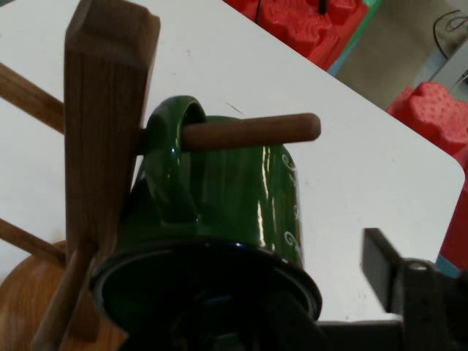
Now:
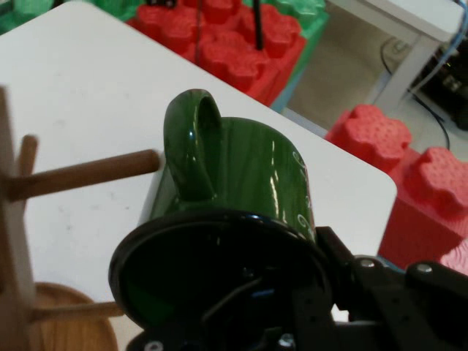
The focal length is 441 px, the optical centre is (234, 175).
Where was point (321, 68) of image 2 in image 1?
[370, 40]
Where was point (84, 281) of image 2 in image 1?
hidden
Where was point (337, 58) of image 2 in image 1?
[388, 31]
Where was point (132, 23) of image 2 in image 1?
out of view
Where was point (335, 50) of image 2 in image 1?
[386, 21]
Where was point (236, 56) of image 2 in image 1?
[297, 19]
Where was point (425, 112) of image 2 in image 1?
out of view
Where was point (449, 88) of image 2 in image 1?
out of view
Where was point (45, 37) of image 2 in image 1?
out of view
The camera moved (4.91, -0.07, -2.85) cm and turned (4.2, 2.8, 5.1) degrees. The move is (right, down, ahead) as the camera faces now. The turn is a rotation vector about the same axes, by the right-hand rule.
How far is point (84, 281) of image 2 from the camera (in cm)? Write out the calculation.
Match in image 1: hidden, so can't triangulate
Estimated depth ≈ 45.5 cm
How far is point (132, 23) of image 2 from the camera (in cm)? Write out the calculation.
Match in image 1: out of view, so can't triangulate
Estimated depth ≈ 87.7 cm
